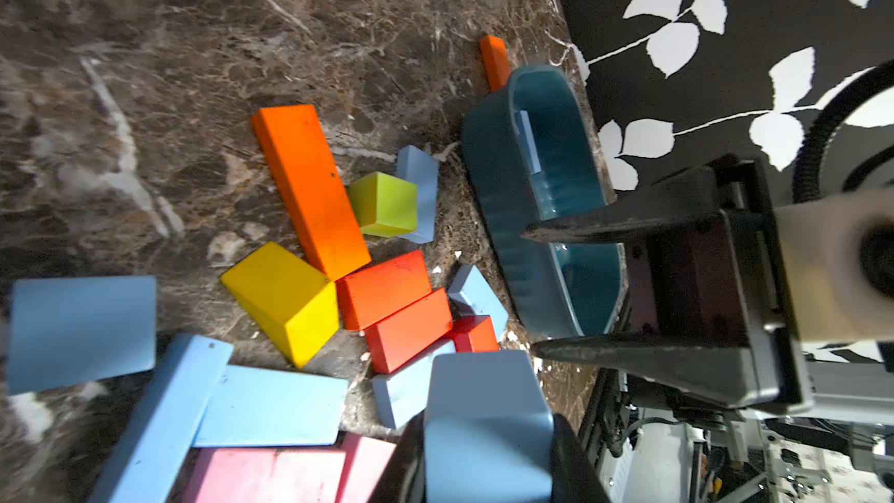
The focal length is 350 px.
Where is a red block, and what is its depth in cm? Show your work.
Pixel: (408, 331)
Edge pixels: (371, 354), (449, 311)
Span in pixels = sqrt((449 - 371)^2 + (354 - 311)^2) = 89 px
Physical span ≈ 5.9 cm
Depth = focal length * physical span / span in pixels = 350 * 5.9 / 89 = 23.2 cm
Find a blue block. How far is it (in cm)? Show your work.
Pixel: (126, 502)
Edge pixels: (124, 432), (183, 460)
Span in pixels = sqrt((183 - 124)^2 + (460 - 432)^2) = 65 px
Physical span ≈ 2.1 cm
Depth = focal length * physical span / span in pixels = 350 * 2.1 / 65 = 11.3 cm
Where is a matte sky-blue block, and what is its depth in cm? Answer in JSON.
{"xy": [267, 407], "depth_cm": 15.1}
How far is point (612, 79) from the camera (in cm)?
65.4
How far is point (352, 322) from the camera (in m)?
0.194
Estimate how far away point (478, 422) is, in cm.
7.3
